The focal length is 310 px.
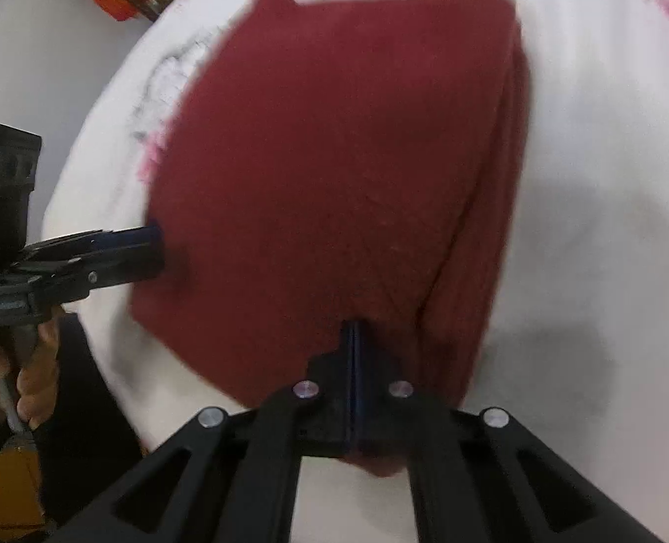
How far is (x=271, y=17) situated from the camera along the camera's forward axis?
16.8cm

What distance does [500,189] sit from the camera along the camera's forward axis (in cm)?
10.2

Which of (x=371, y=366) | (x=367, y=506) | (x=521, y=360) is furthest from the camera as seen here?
(x=367, y=506)

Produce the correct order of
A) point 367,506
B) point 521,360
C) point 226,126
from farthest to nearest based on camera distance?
1. point 226,126
2. point 367,506
3. point 521,360

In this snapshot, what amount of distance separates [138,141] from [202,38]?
175mm

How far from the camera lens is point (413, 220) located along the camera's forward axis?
0.364 ft

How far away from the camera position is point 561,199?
0.108m

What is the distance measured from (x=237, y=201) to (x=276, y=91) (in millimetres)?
68

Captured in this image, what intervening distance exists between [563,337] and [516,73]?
127mm

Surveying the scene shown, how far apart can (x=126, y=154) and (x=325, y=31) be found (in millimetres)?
324

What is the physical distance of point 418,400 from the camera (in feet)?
0.237

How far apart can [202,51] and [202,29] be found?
97mm

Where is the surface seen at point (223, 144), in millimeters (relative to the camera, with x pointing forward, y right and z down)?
(160, -67, -74)

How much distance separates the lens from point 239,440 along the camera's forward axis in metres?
0.066

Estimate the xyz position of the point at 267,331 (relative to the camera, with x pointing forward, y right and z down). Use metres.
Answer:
(0.137, -0.031, 0.028)

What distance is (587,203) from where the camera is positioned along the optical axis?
0.101m

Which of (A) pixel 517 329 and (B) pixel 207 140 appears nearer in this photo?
(A) pixel 517 329

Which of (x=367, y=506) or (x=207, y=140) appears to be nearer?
(x=367, y=506)

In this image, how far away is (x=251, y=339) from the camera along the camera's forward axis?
14.0 centimetres

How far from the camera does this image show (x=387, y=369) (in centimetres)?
8.6

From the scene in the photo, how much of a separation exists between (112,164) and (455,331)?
1.546 feet

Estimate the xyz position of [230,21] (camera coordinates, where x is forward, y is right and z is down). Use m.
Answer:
(0.276, -0.144, -0.320)

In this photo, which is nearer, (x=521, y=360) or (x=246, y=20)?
(x=521, y=360)
